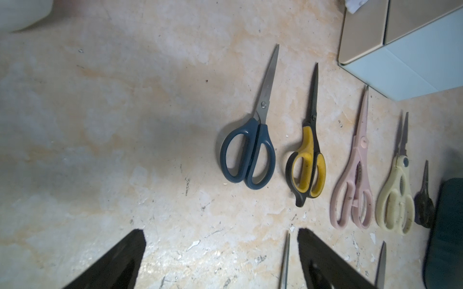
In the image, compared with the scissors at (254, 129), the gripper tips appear lower.
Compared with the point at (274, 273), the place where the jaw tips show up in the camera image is higher.
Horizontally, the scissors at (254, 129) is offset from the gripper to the right.
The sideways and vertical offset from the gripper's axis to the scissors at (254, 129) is 32 mm to the right and 22 mm up.
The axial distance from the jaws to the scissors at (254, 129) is 102 mm.
